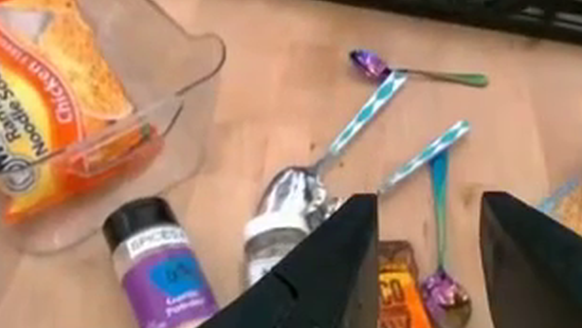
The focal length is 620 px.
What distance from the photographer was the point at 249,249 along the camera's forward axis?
15.80 inches

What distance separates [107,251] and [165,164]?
0.070 metres

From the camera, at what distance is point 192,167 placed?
0.475 m

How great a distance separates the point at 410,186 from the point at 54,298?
0.850 ft

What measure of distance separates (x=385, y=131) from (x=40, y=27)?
27.1 cm

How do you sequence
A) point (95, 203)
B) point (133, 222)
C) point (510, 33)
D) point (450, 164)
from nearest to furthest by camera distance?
1. point (133, 222)
2. point (95, 203)
3. point (450, 164)
4. point (510, 33)

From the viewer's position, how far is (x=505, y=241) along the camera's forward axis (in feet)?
0.286

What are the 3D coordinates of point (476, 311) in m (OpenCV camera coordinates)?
(0.128, 0.101, 0.420)

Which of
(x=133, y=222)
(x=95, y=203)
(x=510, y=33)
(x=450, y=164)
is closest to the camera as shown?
(x=133, y=222)

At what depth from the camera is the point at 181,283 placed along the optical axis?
37.2 centimetres

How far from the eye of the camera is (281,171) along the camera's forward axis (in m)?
0.476

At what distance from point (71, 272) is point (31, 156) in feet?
0.260

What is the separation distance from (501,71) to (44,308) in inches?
16.99

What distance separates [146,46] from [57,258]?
0.201 metres

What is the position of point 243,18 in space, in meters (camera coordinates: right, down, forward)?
(-0.044, -0.141, 0.589)

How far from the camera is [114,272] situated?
42.4 centimetres

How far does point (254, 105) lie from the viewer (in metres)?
0.522

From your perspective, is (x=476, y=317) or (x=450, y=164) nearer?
(x=476, y=317)

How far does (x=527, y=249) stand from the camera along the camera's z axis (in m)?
0.079

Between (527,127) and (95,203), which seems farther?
(527,127)

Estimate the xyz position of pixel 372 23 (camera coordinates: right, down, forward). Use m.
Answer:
(0.082, -0.141, 0.601)

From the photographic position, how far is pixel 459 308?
16.06 inches

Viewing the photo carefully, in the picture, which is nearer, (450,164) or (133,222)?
(133,222)
